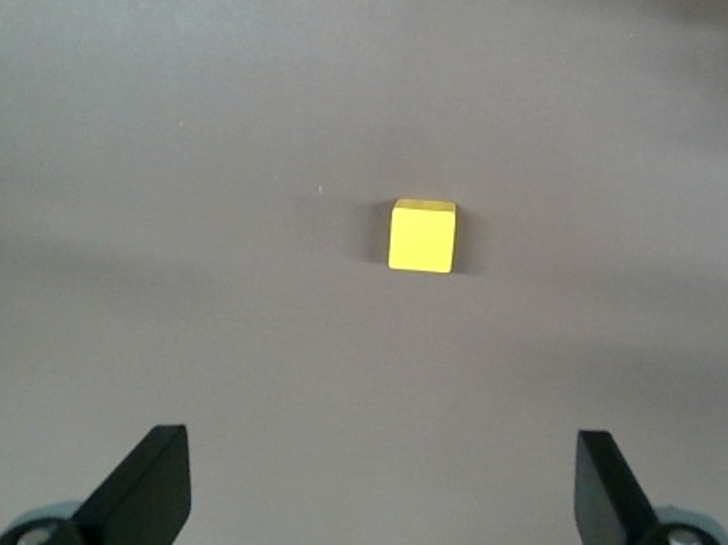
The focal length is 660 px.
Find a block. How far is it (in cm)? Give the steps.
Pixel: (423, 235)
Edges: (390, 233), (456, 238)
Apparent span = sqrt((456 - 390)**2 + (238 - 233)**2) = 66 px
Real span ~ 5.2 cm
Depth = focal length * real span / apparent span = 660 * 5.2 / 66 = 52.0 cm
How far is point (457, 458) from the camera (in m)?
0.606
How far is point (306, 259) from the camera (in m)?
0.579
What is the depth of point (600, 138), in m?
0.550
